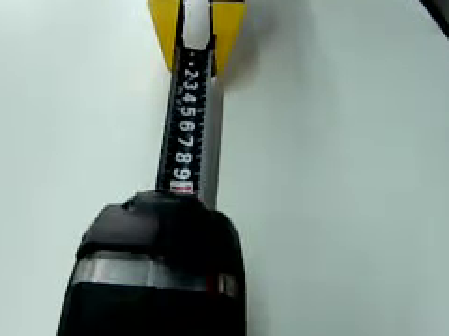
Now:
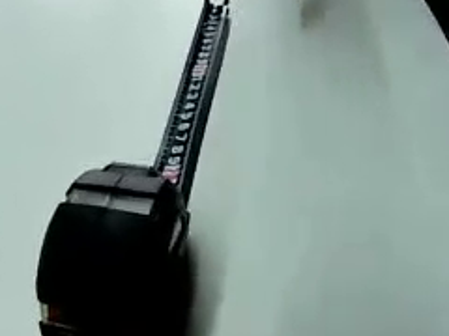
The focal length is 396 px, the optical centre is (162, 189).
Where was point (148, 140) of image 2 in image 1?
[142, 155]
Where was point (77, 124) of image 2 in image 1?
[55, 139]
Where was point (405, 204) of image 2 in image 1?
[426, 206]
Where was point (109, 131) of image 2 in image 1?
[94, 146]
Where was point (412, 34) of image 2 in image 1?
[399, 25]
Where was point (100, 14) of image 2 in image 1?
[67, 14]
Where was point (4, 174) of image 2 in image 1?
out of view
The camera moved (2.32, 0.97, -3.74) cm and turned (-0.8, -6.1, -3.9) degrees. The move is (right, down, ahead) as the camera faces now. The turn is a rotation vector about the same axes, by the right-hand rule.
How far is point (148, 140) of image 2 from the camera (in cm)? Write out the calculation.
Match in image 1: (142, 155)
Lens distortion: small
With the camera's turn undone = (142, 155) rotated by (0.8, 6.1, 3.9) degrees = (187, 150)
Shift in x = 187 − 148 = 39 px
Pixels from centre = 187 − 162 = 25 px
Depth = (focal length × move right − pixels from centre × move ahead) ÷ shift = (396 × 2.32 − 25 × (-3.74)) ÷ 39 = (918.72 − (-93.5)) ÷ 39 = 1012.22 ÷ 39 = 26.0 cm
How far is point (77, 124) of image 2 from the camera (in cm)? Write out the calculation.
Match in image 1: (55, 139)
Lens distortion: small
With the camera's turn undone = (55, 139) rotated by (0.8, 6.1, 3.9) degrees = (103, 129)
Shift in x = 103 − 77 = 26 px
Pixels from centre = 103 − 162 = -59 px
Depth = (focal length × move right − pixels from centre × move ahead) ÷ shift = (396 × 2.32 − (-59) × (-3.74)) ÷ 26 = (918.72 − 220.66) ÷ 26 = 698.06 ÷ 26 = 26.8 cm
